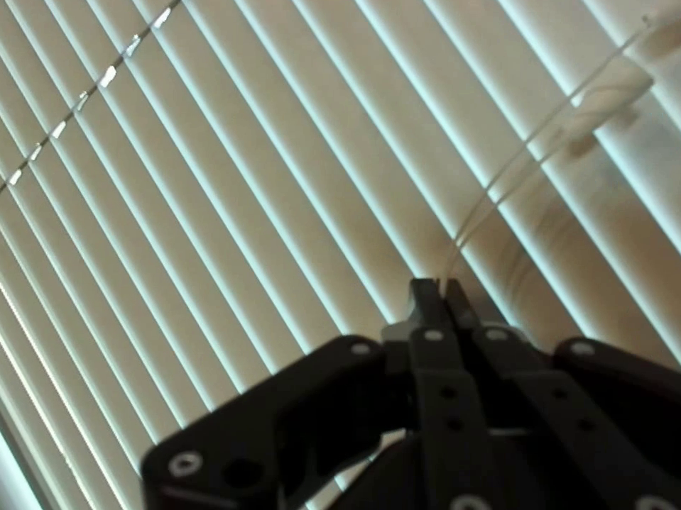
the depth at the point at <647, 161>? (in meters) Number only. 0.165
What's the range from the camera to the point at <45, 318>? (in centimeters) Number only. 26.5
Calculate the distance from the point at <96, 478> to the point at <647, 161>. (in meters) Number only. 0.286
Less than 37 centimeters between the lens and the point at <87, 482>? yes
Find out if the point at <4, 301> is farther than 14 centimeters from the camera yes
